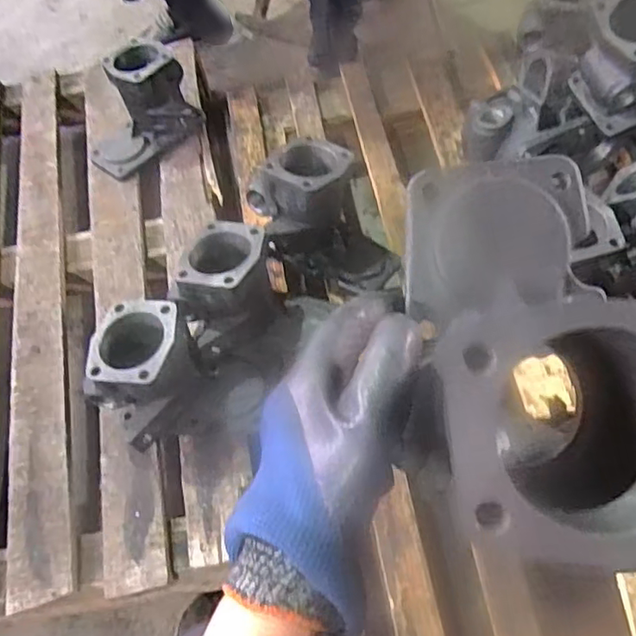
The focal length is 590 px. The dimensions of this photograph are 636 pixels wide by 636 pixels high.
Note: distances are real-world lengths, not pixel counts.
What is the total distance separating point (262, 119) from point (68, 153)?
38.1 centimetres

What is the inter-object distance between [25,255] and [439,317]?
0.756 metres

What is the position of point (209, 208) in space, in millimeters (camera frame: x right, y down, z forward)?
(-165, -166, 892)

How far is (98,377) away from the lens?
2.003 feet

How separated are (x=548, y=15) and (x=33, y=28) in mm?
1142

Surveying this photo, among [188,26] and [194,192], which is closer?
[194,192]

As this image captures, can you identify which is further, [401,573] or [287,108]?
[287,108]

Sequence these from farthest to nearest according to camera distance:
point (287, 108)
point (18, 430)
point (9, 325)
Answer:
point (287, 108) > point (9, 325) > point (18, 430)

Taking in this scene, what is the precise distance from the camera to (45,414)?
73.2 cm

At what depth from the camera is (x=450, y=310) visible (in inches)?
12.81

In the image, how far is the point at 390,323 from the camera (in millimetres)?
273

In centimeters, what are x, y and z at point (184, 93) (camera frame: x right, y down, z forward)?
(-22.9, -38.3, 100.6)

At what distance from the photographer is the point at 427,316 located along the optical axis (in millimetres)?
329

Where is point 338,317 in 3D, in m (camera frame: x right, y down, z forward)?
(0.011, 0.000, 0.307)

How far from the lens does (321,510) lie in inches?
9.50

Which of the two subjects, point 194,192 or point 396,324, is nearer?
point 396,324

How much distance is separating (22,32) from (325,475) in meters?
1.495

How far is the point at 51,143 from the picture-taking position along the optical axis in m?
1.013

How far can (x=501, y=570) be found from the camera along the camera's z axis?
1.903 ft

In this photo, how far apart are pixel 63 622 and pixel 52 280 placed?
1.503 feet

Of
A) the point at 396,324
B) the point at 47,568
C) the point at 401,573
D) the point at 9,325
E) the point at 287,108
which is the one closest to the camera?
the point at 396,324

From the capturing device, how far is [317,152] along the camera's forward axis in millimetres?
723

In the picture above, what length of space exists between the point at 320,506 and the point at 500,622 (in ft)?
1.416
